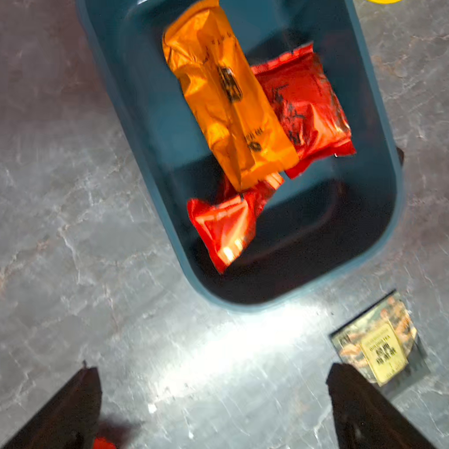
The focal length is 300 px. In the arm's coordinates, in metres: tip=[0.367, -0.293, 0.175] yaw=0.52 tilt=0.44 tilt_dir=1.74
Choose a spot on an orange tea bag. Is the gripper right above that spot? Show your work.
Orange tea bag: at (252, 147)
Going straight down, the gripper lands at: (191, 288)
Offset right in the image ≈ 0.047 m
Offset up in the image ≈ 0.087 m
Image right, in the arm's axes = (cos(yaw), sin(yaw)) = (cos(0.52), sin(0.52)) = (0.868, 0.497)
Image up, in the arm's axes = (-sin(yaw), cos(yaw)) = (-0.497, 0.868)
Move = offset right × image right + offset up × image up = 0.047 × (0.868, 0.497) + 0.087 × (-0.497, 0.868) = (-0.002, 0.099) m
New position = tip + move = (0.367, -0.293) + (-0.002, 0.099) = (0.365, -0.194) m
Length of the move = √((-0.002)² + 0.099²) = 0.099 m
Lined up (within 0.02 m)? 0.099 ≥ 0.02, so no
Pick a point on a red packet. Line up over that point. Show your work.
Red packet: at (293, 80)
Going straight down, the gripper lands at: (191, 288)
Offset right in the image ≈ 0.078 m
Offset up in the image ≈ 0.134 m
Image right, in the arm's axes = (cos(yaw), sin(yaw)) = (cos(0.52), sin(0.52)) = (0.868, 0.497)
Image up, in the arm's axes = (-sin(yaw), cos(yaw)) = (-0.497, 0.868)
Move = offset right × image right + offset up × image up = 0.078 × (0.868, 0.497) + 0.134 × (-0.497, 0.868) = (0.001, 0.155) m
New position = tip + move = (0.367, -0.293) + (0.001, 0.155) = (0.368, -0.138) m
Length of the move = √(0.001² + 0.155²) = 0.155 m
Lined up before the move (within 0.02 m)? 0.155 ≥ 0.02, so no
